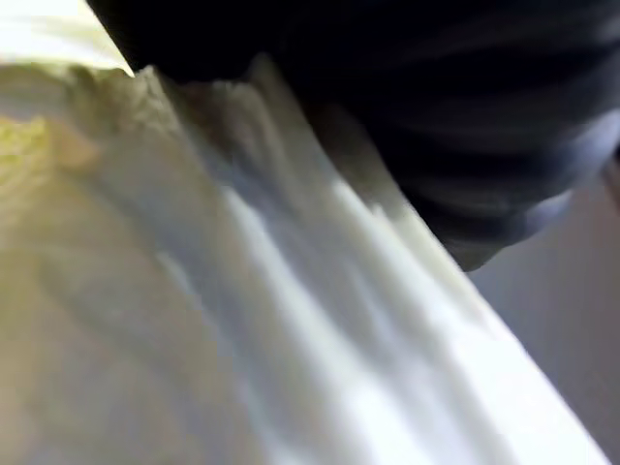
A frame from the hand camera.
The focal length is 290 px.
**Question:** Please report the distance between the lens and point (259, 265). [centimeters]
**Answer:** About 7.7 cm

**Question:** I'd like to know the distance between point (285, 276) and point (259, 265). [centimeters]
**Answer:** About 0.8 cm

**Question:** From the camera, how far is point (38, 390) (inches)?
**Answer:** About 2.8 in

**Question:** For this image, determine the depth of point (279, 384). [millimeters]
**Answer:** About 71 mm

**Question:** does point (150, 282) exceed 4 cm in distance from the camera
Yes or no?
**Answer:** Yes

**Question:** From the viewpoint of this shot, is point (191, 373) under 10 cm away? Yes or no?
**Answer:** Yes

